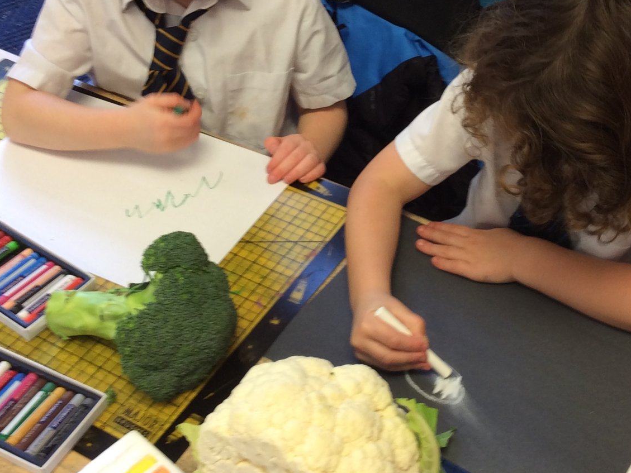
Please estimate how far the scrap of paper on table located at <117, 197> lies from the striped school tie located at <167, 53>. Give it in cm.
21.4 cm.
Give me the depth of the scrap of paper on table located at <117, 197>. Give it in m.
1.191 m.
